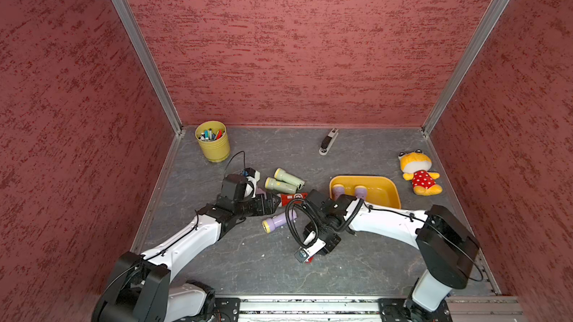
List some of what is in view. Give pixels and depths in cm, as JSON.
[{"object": "yellow-green pen cup", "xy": [211, 135], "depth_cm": 106.4}, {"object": "grey black stapler", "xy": [326, 143], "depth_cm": 111.9}, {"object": "aluminium front rail", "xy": [190, 313], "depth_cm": 61.8}, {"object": "yellow plush toy red dress", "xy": [415, 165], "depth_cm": 101.9}]
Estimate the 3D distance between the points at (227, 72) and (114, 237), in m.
0.69
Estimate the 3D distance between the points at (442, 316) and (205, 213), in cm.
73.0
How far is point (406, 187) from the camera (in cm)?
102.3
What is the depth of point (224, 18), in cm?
87.5
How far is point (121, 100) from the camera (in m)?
0.86
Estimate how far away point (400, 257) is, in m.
0.86
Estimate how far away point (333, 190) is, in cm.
97.7
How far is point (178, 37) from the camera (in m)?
0.93
